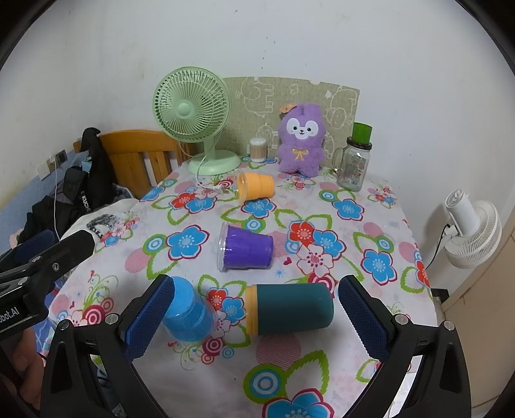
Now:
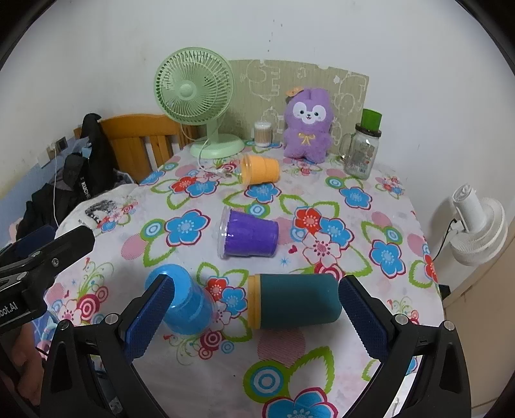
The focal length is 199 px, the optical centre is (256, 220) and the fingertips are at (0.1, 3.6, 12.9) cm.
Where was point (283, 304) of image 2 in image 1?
[278, 312]
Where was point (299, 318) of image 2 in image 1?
[294, 324]
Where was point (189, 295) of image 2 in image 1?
[191, 304]
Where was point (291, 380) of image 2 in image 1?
[288, 382]
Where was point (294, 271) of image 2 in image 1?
[289, 281]
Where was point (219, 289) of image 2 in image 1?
[219, 300]
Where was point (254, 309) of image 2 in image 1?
[251, 317]
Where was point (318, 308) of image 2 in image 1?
[312, 314]
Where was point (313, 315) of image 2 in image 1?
[308, 321]
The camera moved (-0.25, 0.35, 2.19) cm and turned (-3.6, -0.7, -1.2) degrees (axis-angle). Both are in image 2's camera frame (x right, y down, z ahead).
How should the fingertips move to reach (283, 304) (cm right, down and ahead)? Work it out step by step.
Match in image 1: (278, 312)
Lens distortion: small
Corrected for the turn = (278, 312) rotated by (3.6, 0.7, 1.2) degrees = (278, 298)
Disparity in y = 298 - 304 = -6 px, too small to triangulate
Depth ~ 19.1 cm
Right of the camera ~ 2.8 cm
Down from the camera ~ 8.8 cm
Offset = (right, down, depth) - fingertips = (2.8, 8.8, 19.1) - (0.1, 3.6, 12.9) = (2.7, 5.2, 6.2) cm
Is that point where the fingertips would close? no
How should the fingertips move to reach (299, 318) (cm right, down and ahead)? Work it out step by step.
Match in image 1: (294, 324)
Lens distortion: too large to triangulate
Depth ~ 19.1 cm
Right of the camera ~ 4.6 cm
Down from the camera ~ 10.6 cm
Offset = (right, down, depth) - fingertips = (4.6, 10.6, 19.1) - (0.1, 3.6, 12.9) = (4.5, 7.0, 6.2) cm
Is that point where the fingertips would close? no
